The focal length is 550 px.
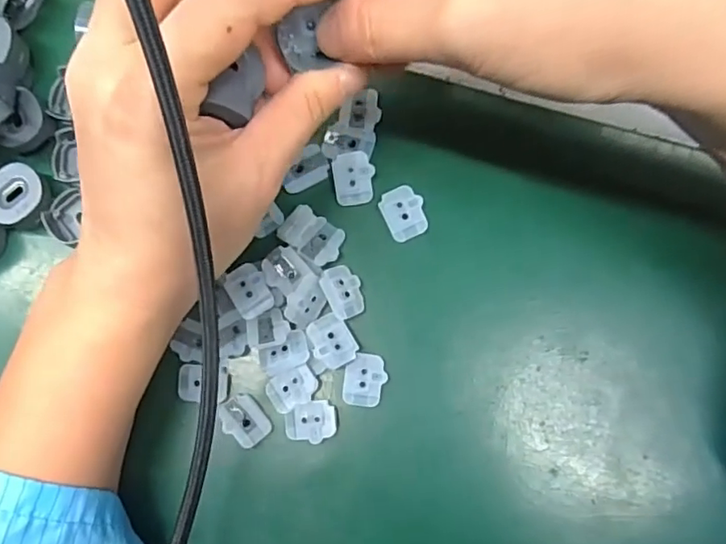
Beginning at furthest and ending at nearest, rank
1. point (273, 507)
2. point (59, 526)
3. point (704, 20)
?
point (273, 507), point (59, 526), point (704, 20)

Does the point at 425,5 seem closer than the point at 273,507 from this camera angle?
Yes

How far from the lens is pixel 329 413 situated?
0.735 ft

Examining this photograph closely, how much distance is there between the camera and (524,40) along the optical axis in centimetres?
14.2

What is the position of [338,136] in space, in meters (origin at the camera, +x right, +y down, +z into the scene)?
(-0.012, -0.057, 0.243)

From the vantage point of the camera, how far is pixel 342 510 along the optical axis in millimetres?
226

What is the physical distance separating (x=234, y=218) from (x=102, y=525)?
119 mm

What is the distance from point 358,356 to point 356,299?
0.024 metres

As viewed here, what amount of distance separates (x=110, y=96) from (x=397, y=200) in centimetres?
12.4

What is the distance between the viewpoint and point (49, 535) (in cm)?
16.9

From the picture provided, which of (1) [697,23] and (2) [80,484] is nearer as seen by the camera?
(1) [697,23]

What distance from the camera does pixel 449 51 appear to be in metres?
0.149

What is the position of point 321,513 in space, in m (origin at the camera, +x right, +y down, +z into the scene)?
(-0.018, 0.102, 0.223)

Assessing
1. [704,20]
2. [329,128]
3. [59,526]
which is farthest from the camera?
[329,128]

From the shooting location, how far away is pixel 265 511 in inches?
8.68

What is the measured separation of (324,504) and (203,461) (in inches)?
2.62

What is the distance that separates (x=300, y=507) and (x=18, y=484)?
107 mm

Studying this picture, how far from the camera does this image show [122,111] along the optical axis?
14.8 centimetres

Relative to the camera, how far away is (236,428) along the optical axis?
0.730ft

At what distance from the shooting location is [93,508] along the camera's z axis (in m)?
0.181

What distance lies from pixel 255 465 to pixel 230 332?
5.7 cm

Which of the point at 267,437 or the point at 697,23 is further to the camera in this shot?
the point at 267,437

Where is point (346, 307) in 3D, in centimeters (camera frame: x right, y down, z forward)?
(-0.8, 1.5, 22.8)
